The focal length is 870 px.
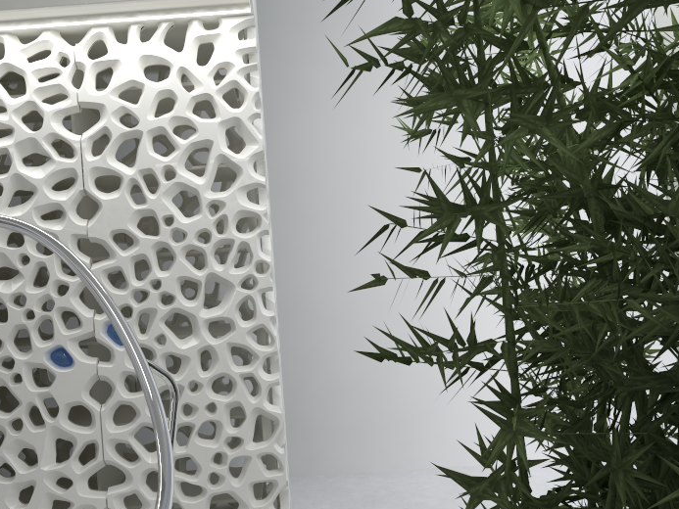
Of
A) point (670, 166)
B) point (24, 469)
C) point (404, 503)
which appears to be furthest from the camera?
point (404, 503)

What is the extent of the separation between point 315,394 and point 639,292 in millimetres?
5302

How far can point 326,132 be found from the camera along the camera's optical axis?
7.07 meters

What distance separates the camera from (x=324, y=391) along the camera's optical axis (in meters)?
7.04

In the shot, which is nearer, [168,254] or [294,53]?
[168,254]

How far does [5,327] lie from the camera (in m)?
4.67

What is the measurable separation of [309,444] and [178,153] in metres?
3.17

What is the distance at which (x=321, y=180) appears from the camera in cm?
706

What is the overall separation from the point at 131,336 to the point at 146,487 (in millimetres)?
1520

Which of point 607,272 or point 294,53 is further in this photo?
point 294,53

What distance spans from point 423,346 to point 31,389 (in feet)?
11.4

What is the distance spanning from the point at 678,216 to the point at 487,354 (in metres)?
5.52

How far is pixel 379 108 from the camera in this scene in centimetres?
710

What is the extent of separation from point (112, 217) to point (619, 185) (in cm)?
313

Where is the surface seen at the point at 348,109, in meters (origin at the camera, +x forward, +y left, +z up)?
(7.08, -0.07, 1.18)

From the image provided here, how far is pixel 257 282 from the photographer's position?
478 centimetres

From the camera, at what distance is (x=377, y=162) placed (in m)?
7.09

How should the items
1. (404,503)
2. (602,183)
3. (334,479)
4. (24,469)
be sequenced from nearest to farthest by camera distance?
1. (602,183)
2. (24,469)
3. (404,503)
4. (334,479)

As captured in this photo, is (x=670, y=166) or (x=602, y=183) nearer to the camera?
(x=670, y=166)

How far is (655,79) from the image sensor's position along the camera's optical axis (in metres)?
2.22

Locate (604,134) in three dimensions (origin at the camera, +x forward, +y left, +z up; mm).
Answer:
(1834, -541, 246)

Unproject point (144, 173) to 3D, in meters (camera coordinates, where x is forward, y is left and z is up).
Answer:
(4.77, 1.08, 0.45)

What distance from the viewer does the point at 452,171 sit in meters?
7.13
